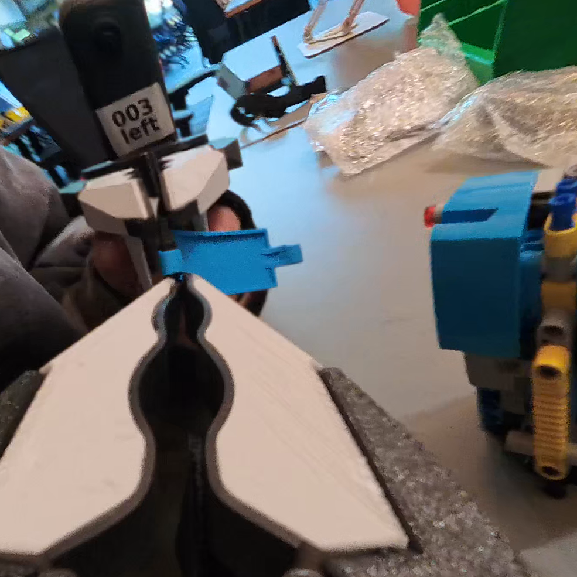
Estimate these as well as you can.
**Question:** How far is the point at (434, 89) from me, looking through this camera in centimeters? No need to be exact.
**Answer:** 51

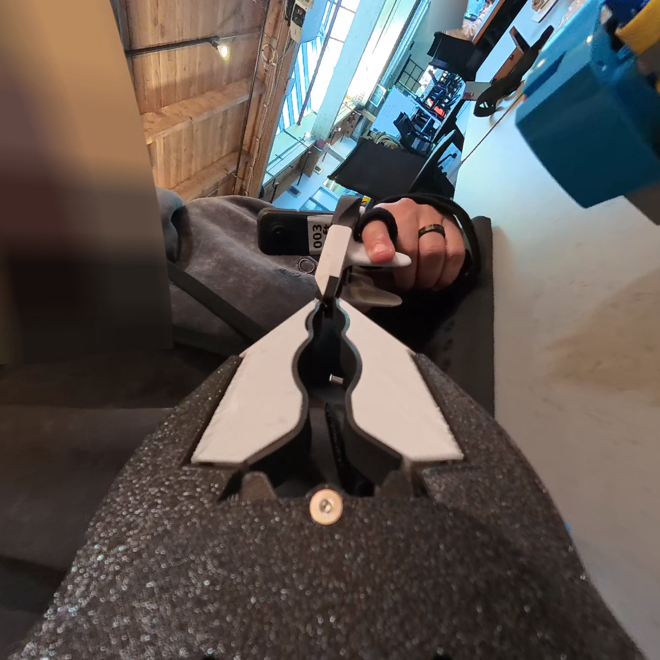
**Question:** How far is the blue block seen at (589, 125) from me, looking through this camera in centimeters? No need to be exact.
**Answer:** 8

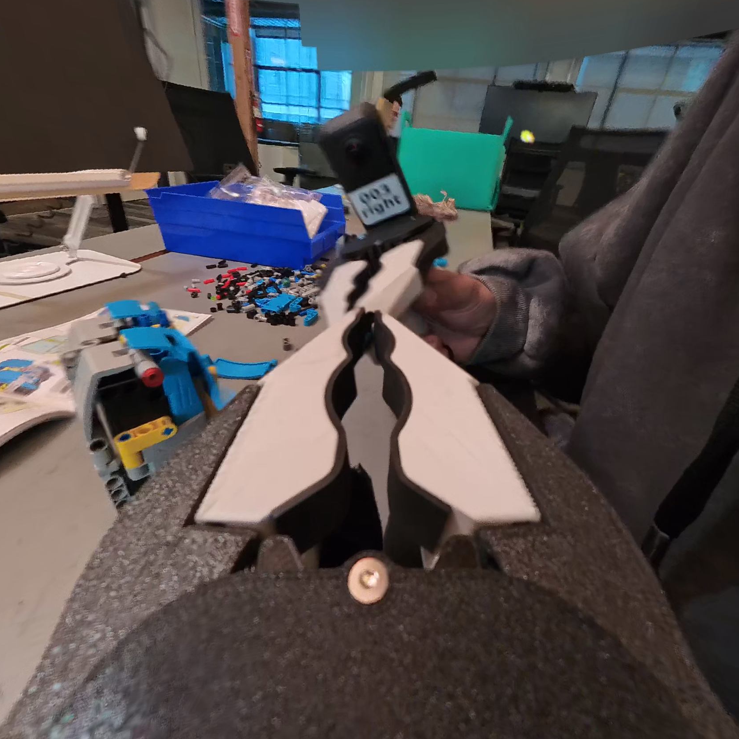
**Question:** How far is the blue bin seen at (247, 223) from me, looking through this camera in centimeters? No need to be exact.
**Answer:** 57

